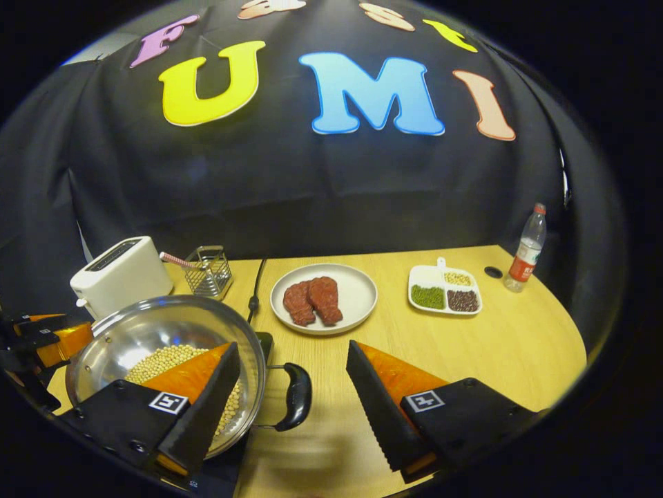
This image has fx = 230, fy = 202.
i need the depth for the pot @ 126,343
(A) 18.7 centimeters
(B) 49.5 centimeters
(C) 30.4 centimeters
A

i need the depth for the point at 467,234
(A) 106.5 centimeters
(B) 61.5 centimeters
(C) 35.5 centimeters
B

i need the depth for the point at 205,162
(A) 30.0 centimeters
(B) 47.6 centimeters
B

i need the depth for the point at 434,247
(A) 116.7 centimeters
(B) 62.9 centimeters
B

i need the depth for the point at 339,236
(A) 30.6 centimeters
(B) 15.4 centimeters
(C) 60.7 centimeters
C

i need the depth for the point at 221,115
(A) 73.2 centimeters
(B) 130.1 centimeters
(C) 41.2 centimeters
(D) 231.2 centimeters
C

